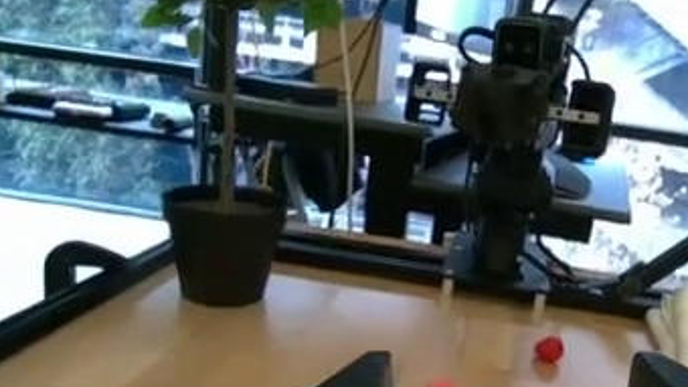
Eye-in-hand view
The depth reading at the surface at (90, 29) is 2.71 metres.
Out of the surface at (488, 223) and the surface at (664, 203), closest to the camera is the surface at (488, 223).
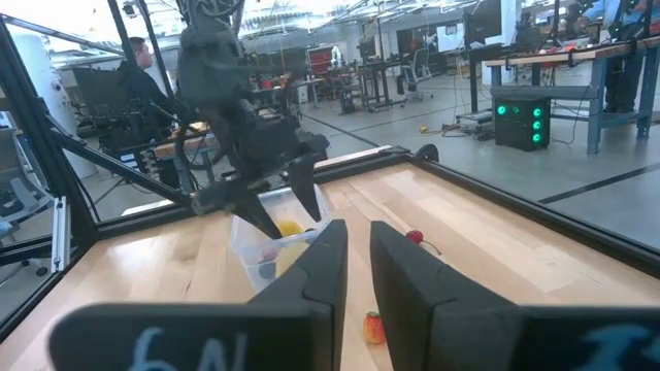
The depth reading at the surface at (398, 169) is 0.78 metres.
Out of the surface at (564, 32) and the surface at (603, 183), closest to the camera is the surface at (603, 183).
